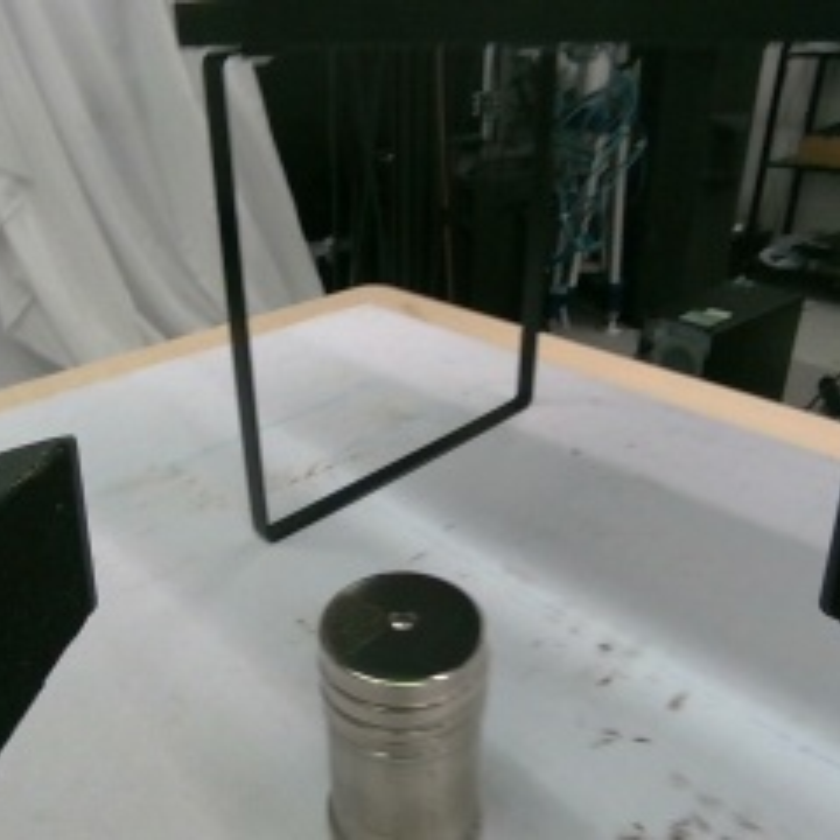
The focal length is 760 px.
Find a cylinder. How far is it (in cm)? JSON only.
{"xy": [400, 701], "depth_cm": 16.8}
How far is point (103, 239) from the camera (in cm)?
172.8
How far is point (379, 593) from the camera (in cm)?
19.3
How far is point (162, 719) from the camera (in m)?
0.256
